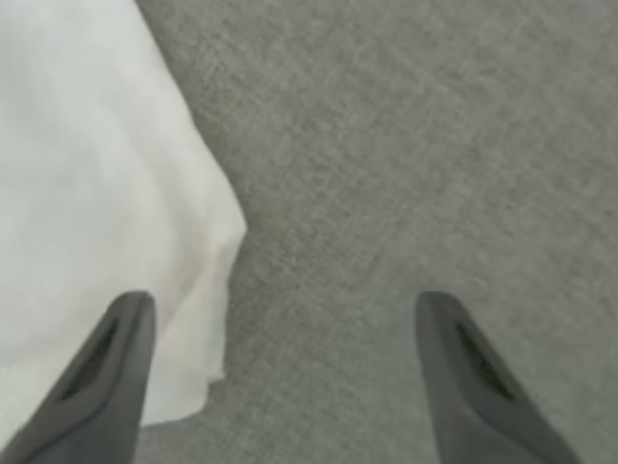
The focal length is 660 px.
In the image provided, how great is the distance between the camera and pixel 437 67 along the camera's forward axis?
0.450 feet

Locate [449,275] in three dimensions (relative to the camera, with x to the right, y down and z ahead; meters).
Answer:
(0.030, 0.009, 0.143)

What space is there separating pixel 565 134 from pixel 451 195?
0.090ft

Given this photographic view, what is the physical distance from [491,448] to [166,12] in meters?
0.098

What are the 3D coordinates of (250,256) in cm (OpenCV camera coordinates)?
(-1.2, 0.5, 13.5)

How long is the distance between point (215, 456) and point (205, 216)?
0.053 m

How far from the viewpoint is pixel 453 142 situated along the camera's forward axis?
0.139 metres

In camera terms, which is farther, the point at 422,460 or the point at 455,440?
the point at 422,460

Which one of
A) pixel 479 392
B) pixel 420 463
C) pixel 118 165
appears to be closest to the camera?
pixel 479 392

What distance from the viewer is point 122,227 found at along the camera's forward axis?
129 mm

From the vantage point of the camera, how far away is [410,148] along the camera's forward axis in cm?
13.8

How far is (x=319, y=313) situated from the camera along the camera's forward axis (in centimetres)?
13.9

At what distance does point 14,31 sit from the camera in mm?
123

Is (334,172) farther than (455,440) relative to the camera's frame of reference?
Yes

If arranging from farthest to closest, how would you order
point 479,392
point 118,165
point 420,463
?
1. point 420,463
2. point 118,165
3. point 479,392

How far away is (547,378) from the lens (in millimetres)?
149

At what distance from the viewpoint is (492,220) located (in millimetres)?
143

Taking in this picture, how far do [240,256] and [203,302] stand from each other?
12 mm

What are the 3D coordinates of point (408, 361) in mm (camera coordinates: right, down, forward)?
(22, 28, 144)

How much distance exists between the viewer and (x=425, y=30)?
0.446 feet

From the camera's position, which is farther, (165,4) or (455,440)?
(165,4)

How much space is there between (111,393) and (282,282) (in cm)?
5.8
